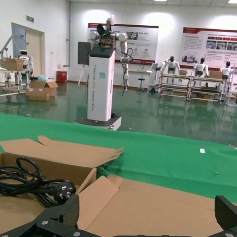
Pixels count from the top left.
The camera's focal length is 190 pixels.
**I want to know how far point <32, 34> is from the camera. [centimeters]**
605.5 centimeters or so.

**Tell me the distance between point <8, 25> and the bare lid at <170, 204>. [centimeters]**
Best guess: 641.8 centimeters.

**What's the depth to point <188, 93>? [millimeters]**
5718 millimeters.

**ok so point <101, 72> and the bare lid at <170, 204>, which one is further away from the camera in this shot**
Point <101, 72>, it's more distant.

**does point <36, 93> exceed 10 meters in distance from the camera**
No.

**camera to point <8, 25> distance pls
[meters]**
I'd say 5.369 meters.

